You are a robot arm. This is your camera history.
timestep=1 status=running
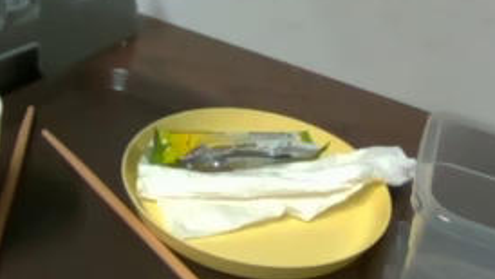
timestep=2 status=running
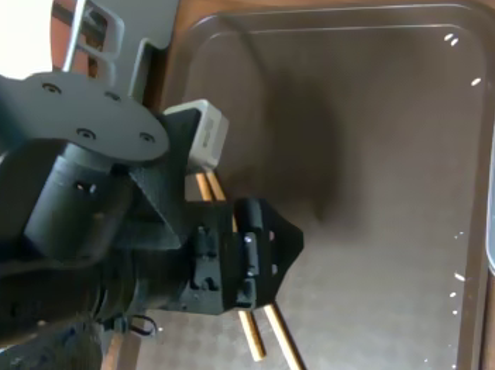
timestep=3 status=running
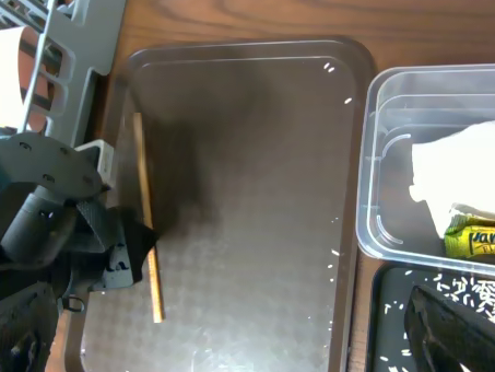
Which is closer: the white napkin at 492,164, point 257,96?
The white napkin at 492,164
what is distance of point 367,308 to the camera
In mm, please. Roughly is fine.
320 millimeters
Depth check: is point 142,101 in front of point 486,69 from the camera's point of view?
No
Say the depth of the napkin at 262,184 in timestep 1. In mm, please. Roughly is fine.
403 millimeters
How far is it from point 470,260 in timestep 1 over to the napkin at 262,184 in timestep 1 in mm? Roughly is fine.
176 millimeters
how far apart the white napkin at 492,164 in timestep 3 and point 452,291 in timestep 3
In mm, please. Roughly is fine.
108 millimeters
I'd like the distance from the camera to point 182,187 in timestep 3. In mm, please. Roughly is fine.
390 millimeters
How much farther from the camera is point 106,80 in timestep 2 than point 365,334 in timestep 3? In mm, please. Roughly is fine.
107 millimeters
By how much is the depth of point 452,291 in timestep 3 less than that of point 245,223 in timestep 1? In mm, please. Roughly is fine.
78 millimeters
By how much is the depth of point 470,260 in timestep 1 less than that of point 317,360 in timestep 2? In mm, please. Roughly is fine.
94 millimeters
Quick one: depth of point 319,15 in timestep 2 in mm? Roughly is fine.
398 millimeters
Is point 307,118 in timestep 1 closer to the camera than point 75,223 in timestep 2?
No
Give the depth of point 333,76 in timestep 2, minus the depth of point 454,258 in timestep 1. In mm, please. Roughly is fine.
128 millimeters
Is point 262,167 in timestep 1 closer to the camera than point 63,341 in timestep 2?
No
